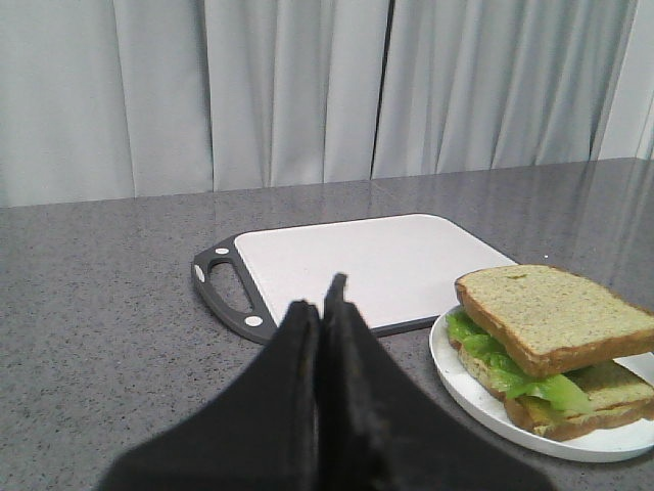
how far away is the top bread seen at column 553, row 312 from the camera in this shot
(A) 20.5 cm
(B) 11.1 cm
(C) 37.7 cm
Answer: (C) 37.7 cm
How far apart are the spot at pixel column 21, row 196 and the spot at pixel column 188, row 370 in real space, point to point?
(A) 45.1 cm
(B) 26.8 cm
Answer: (A) 45.1 cm
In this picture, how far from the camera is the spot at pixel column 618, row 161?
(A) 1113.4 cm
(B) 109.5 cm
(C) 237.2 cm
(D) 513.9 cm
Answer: (B) 109.5 cm
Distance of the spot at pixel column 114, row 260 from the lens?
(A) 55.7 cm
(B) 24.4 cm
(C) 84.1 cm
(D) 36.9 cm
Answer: (A) 55.7 cm
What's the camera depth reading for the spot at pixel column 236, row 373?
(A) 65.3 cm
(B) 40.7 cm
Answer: (B) 40.7 cm
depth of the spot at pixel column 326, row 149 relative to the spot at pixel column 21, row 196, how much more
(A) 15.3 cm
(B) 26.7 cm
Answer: (A) 15.3 cm
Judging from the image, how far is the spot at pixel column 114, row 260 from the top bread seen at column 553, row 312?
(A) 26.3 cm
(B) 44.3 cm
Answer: (B) 44.3 cm
